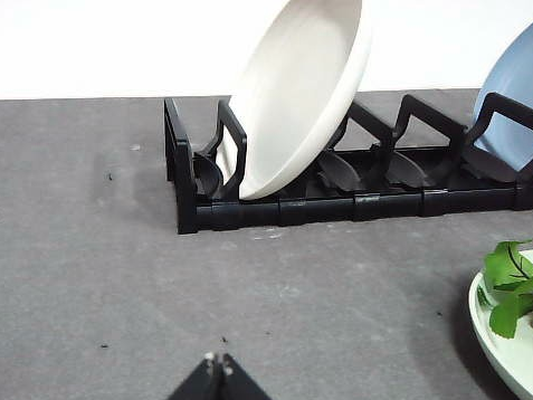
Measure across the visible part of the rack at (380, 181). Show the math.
Actual size ≈ 10.3 cm
Edges: (365, 107), (367, 219)
Size in pixels = √((367 − 365)² + (219 − 107)²) = 112 px
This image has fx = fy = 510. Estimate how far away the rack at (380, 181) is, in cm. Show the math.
Depth = focal length × actual size / size in pixels = 510 × 10.3 / 112 = 46.9 cm
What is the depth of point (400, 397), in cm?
27.9
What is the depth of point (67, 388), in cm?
27.8
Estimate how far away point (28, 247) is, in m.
0.39
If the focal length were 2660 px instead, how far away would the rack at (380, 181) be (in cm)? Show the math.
Depth = focal length × actual size / size in pixels = 2660 × 10.3 / 112 = 244.6 cm
